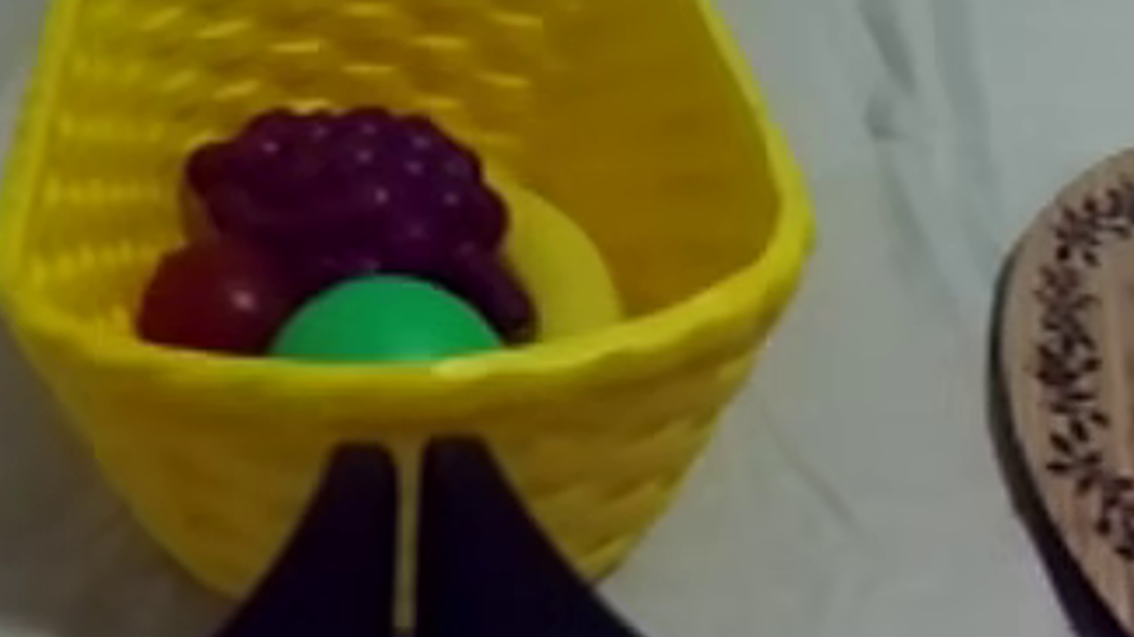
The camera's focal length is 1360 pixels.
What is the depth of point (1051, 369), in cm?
37.7
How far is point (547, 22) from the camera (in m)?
0.45
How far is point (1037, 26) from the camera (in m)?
0.55
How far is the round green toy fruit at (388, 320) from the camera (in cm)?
34.0
